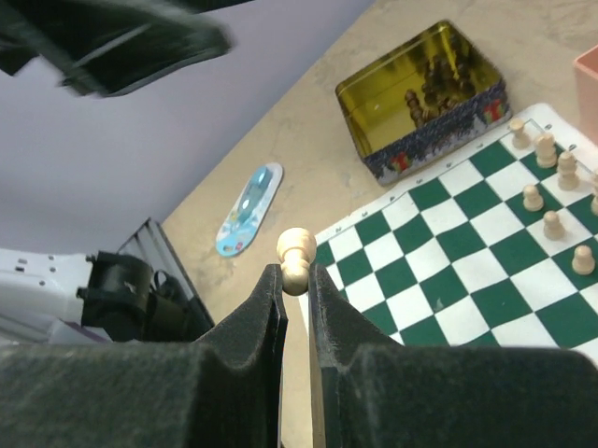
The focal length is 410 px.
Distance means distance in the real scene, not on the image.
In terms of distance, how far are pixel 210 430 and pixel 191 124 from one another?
29.19 inches

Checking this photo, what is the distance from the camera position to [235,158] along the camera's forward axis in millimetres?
732

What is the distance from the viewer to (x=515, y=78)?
0.475 meters

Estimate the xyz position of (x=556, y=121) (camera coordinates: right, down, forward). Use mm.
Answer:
(262, -104, 410)

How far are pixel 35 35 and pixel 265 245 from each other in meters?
0.397

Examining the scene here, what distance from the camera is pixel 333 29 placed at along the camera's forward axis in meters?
0.781

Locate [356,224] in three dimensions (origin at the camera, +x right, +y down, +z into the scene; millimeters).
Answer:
(69, 1, 487)

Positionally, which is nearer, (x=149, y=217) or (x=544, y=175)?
(x=544, y=175)

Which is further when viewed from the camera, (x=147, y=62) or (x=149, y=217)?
(x=149, y=217)

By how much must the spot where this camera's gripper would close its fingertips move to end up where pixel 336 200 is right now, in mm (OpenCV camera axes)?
(50, -48, 378)

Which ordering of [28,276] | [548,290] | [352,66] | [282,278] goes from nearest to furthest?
[282,278] → [548,290] → [28,276] → [352,66]

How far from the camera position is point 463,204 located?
41.8 cm

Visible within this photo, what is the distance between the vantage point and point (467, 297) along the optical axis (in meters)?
0.364

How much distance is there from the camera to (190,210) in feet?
2.372

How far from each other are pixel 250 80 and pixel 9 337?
24.64 inches

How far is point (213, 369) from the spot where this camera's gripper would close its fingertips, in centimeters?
11.1

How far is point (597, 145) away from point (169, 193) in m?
0.655

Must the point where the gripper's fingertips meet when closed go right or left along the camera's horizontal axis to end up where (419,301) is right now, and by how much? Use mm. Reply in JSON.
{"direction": "right", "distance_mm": 116}

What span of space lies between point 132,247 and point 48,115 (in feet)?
0.856

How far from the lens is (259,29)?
71.6 centimetres

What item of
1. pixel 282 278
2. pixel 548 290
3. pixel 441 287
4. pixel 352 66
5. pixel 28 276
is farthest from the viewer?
pixel 352 66

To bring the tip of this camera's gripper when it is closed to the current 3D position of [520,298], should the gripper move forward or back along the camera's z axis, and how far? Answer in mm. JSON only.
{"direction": "forward", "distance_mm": 190}

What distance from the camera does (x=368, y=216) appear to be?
0.483 metres

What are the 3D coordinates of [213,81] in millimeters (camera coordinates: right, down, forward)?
(-151, -251, 718)

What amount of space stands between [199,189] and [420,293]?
480 mm

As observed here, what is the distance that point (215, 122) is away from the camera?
752 millimetres

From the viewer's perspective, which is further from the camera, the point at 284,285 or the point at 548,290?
the point at 548,290
